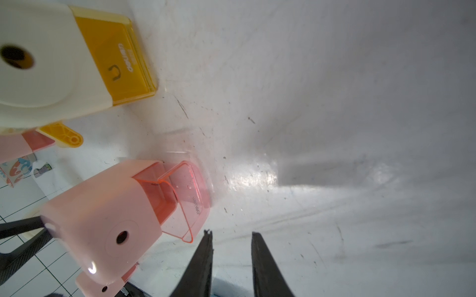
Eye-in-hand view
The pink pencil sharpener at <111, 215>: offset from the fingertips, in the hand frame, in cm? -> 8.0 cm to the left, then 0.2 cm up, then 1.6 cm forward
